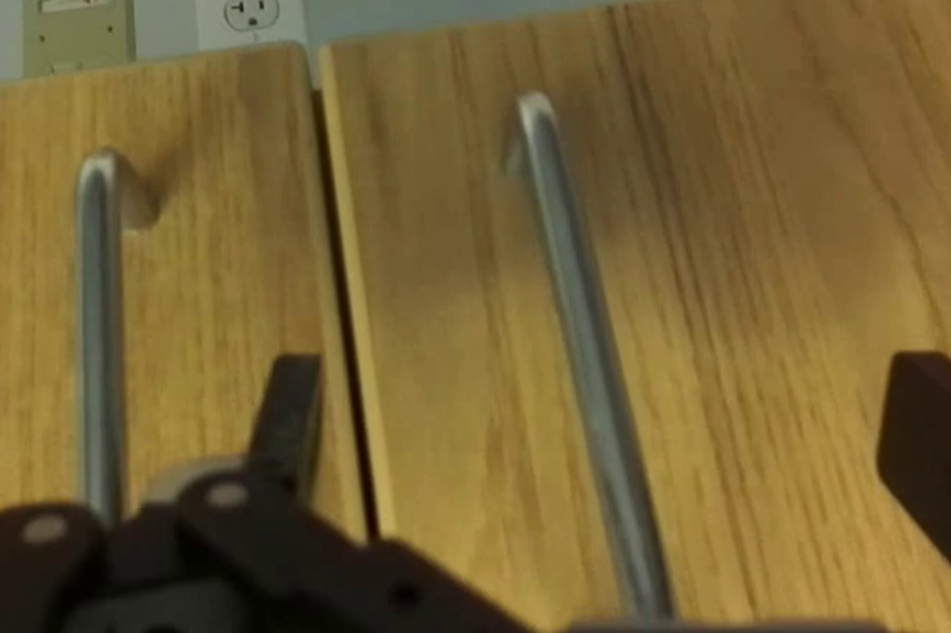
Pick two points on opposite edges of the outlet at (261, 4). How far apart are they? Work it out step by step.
Real span ≈ 6.7 cm
Edges: (195, 9), (302, 1)
Span in pixels = √((302 - 195)² + (9 - 1)²) = 107 px
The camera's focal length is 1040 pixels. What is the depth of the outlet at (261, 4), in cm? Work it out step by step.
Distance from the camera = focal length · real span / span in pixels = 1040 · 6.7 / 107 = 65.1 cm
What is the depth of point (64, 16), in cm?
65.7
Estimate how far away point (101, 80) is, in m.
0.221
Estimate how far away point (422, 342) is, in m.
0.198
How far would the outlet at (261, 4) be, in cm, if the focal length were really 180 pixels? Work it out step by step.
Distance from the camera = focal length · real span / span in pixels = 180 · 6.7 / 107 = 11.3 cm
